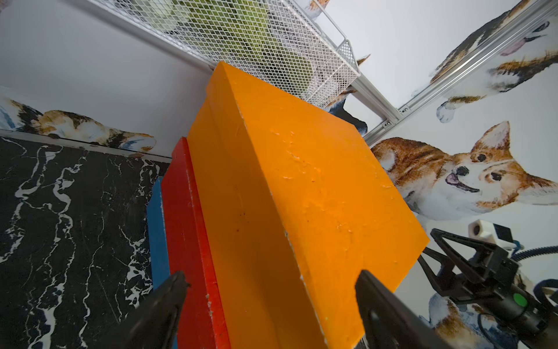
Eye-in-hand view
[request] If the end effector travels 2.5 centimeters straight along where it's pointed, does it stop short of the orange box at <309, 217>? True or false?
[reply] True.
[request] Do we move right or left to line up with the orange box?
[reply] Right.
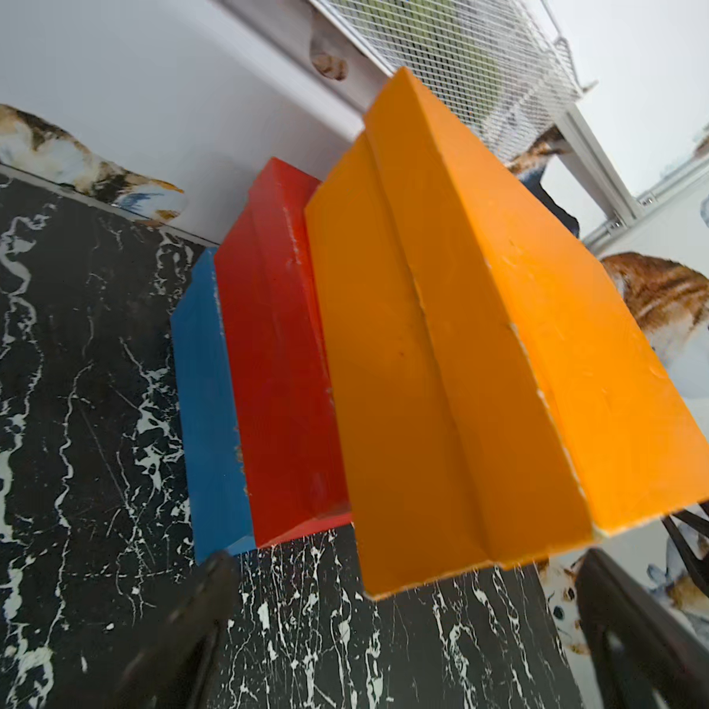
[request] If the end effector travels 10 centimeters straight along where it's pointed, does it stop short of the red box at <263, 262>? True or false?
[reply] True.
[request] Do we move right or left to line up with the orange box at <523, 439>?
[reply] Right.
